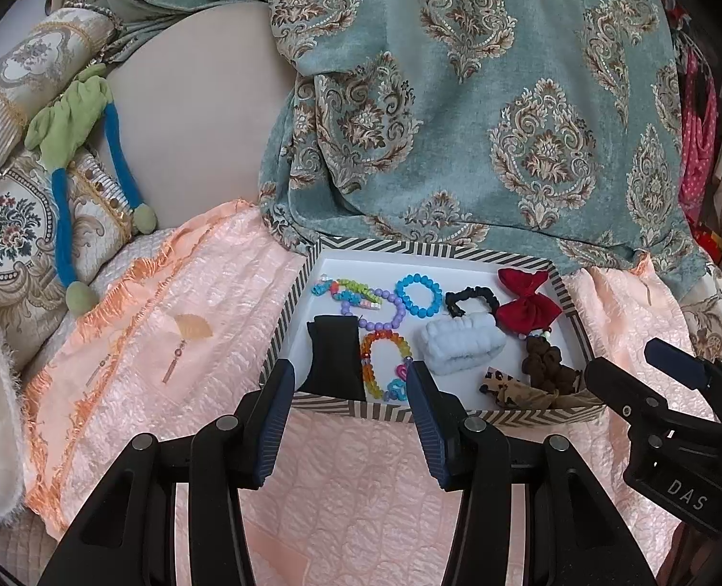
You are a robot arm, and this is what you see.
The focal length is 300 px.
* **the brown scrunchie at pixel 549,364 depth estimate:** 251 mm
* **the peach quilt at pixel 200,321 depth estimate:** 336 mm
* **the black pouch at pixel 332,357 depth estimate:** 257 mm
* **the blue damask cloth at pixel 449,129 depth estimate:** 392 mm
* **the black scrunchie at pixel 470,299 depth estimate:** 348 mm
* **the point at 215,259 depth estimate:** 413 mm
